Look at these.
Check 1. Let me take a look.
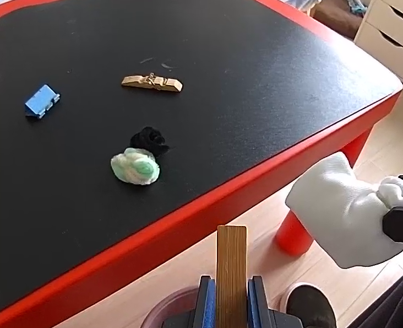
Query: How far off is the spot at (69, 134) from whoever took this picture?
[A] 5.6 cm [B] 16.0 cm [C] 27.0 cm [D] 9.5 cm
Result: [C] 27.0 cm
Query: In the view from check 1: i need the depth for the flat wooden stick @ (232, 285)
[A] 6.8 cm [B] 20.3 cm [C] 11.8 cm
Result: [C] 11.8 cm
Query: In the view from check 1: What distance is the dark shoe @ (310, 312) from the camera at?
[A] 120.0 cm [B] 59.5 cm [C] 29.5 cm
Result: [B] 59.5 cm
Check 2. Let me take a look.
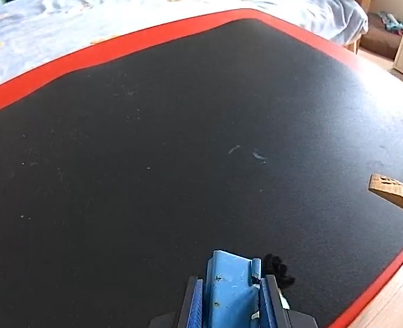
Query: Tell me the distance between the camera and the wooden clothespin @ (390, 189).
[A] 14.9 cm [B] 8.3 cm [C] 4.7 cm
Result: [A] 14.9 cm
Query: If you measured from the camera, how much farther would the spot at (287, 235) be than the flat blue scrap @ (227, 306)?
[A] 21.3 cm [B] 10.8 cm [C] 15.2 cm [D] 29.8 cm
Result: [C] 15.2 cm
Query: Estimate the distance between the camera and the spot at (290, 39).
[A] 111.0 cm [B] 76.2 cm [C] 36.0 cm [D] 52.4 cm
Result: [D] 52.4 cm
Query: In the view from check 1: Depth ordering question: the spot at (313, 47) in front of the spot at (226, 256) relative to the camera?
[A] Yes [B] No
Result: [B] No
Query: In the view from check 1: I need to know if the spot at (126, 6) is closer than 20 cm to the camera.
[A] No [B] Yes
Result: [A] No
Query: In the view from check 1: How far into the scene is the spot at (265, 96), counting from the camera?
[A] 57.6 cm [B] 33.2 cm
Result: [B] 33.2 cm
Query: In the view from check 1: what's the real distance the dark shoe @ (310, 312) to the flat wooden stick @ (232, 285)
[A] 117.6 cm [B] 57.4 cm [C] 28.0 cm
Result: [B] 57.4 cm
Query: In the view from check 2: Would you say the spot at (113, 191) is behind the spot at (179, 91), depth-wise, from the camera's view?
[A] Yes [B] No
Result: [B] No
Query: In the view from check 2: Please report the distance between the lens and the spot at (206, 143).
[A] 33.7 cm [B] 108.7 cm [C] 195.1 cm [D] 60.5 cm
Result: [A] 33.7 cm
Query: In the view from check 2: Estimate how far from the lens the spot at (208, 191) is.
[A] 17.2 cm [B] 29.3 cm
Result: [B] 29.3 cm
